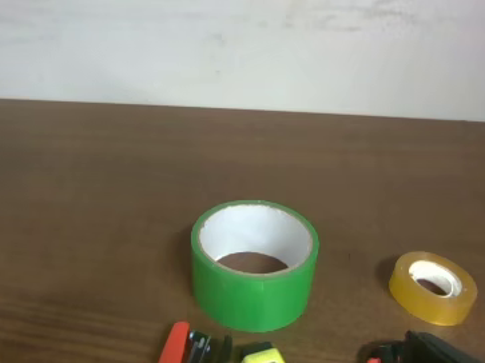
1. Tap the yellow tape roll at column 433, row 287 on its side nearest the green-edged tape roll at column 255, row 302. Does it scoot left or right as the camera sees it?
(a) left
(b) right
(b) right
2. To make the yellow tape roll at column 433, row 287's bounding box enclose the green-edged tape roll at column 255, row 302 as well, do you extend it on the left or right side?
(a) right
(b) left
(b) left
